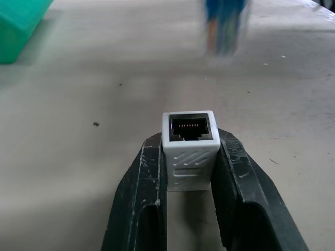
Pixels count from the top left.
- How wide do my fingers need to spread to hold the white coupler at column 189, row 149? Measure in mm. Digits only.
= 20
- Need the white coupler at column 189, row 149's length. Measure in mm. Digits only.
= 35
